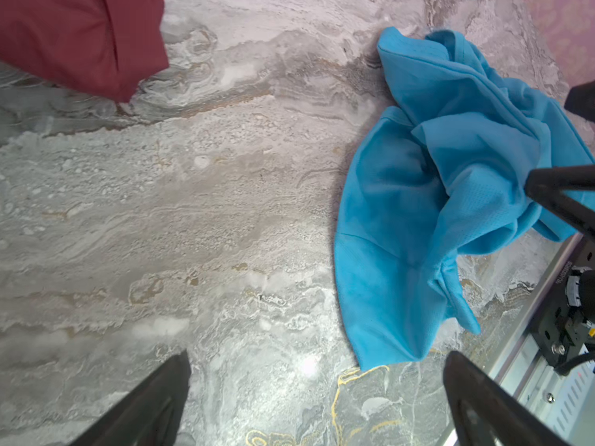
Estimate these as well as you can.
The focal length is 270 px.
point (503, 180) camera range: 17.4 centimeters.
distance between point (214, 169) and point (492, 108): 22.8 centimeters.
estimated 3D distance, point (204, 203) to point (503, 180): 21.7 centimeters.
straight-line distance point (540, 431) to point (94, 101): 27.1 centimeters.
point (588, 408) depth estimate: 30.0 centimeters.
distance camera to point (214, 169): 21.4 centimeters.
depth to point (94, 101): 19.6 centimeters.
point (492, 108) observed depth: 20.1 centimeters.
